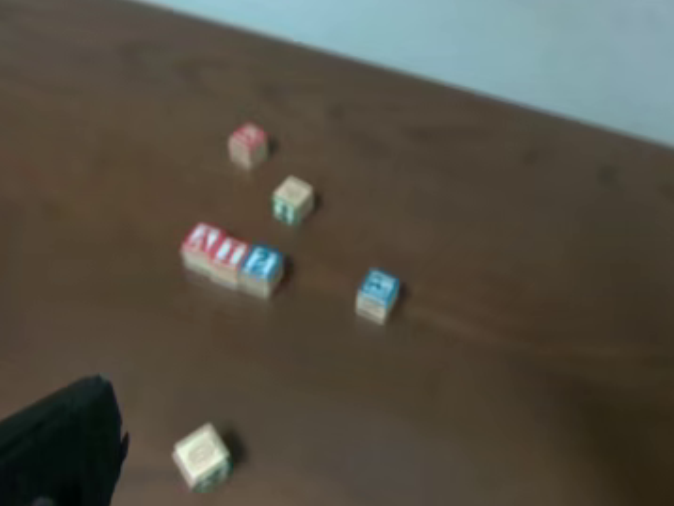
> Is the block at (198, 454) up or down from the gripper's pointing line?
Down
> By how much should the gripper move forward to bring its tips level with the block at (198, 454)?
255 millimetres
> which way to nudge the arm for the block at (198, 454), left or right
Left
